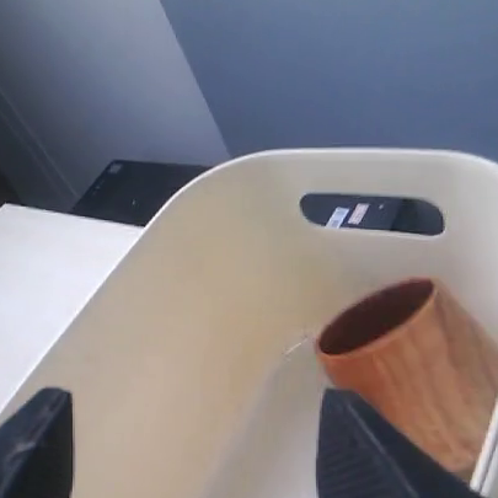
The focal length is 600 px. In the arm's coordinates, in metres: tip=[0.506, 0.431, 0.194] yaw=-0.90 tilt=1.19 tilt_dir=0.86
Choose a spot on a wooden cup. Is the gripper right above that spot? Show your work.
Wooden cup: pixel (419, 369)
Where the gripper would land: below the image
Error right in the image ≈ 0.044 m
Error up in the image ≈ 0.092 m
Image right, in the arm's axes = (cos(yaw), sin(yaw)) = (cos(-0.90), sin(-0.90)) = (0.622, -0.783)
Image up, in the arm's axes = (-sin(yaw), cos(yaw)) = (0.783, 0.622)
Move = error right * image right + error up * image up = 0.044 * (0.622, -0.783) + 0.092 * (0.783, 0.622) = (0.099, 0.023) m
Goal = tip + move = (0.506, 0.431) + (0.099, 0.023) = (0.605, 0.454) m
Length of the move = sqrt(0.099^2 + 0.023^2) = 0.102 m
Lined up (within 0.02 m)? 0.102 >= 0.02, so no
